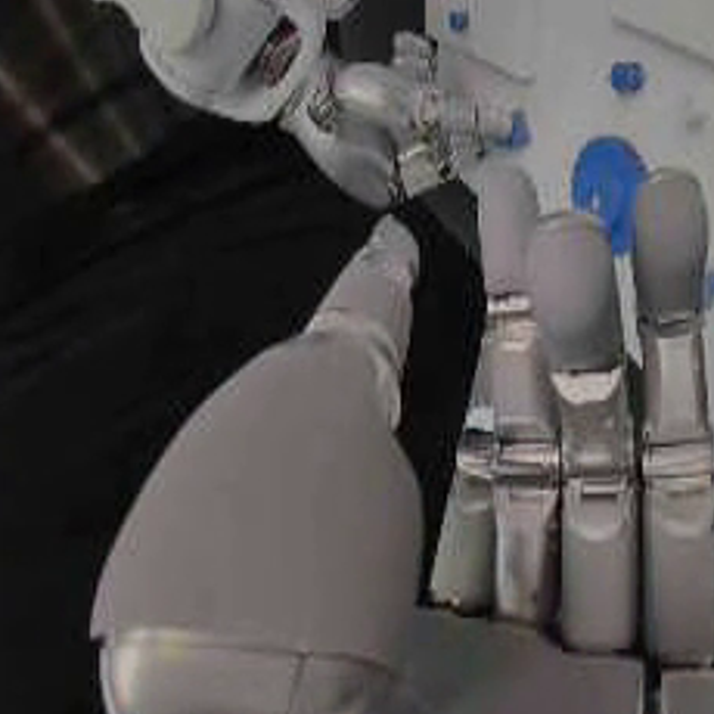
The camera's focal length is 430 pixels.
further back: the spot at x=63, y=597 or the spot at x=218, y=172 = spot at x=218, y=172
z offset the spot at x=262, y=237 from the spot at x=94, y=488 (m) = 0.5
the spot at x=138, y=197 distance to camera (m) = 1.4
